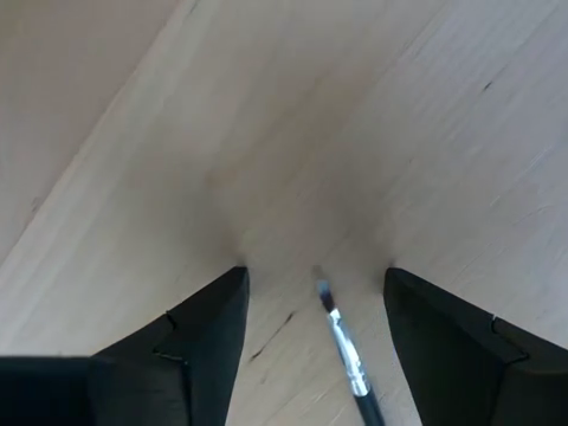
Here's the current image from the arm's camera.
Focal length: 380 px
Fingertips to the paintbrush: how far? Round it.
Around 3 cm.
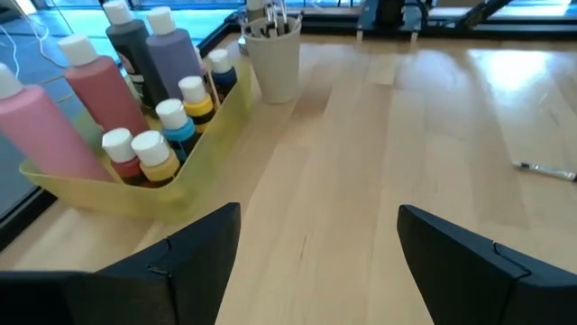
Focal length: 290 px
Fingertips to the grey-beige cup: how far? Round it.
Around 34 cm.
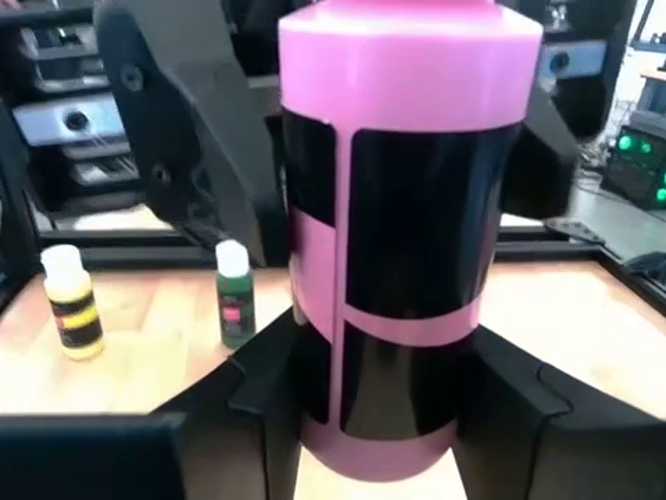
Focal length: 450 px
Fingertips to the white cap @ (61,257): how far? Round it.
Around 34 cm.
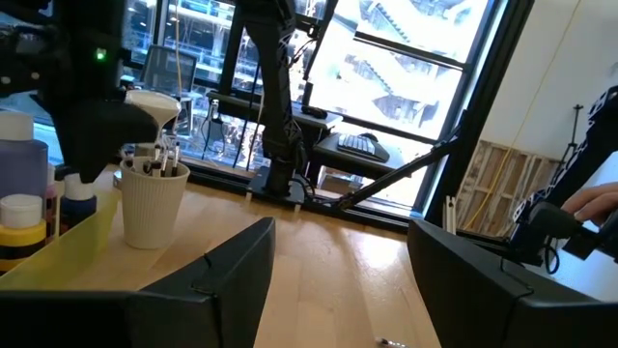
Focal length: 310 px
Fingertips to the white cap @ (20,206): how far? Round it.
Around 30 cm.
